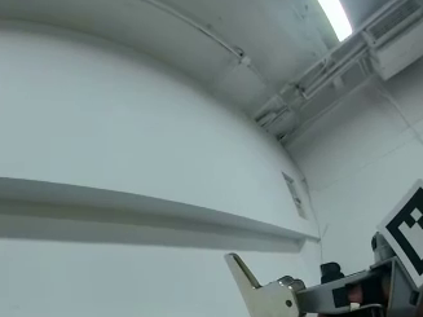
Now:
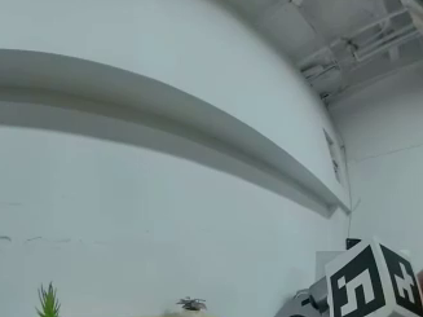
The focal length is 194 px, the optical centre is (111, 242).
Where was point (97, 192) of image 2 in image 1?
[84, 289]
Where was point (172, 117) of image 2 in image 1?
[141, 211]
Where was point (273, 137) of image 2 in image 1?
[231, 209]
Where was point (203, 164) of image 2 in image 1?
[171, 246]
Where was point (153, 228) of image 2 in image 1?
[132, 311]
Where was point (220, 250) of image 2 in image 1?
out of view
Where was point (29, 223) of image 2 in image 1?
out of view
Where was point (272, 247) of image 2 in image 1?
[243, 301]
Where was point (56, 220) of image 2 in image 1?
out of view
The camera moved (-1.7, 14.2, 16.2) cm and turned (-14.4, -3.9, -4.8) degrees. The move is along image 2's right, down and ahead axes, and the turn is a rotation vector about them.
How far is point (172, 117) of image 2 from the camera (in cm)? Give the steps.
Match in image 1: (141, 211)
Lens distortion: too large to triangulate
Estimated depth ≈ 67.4 cm
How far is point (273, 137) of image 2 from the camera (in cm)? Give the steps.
Match in image 1: (231, 209)
Lens distortion: too large to triangulate
Estimated depth ≈ 71.7 cm
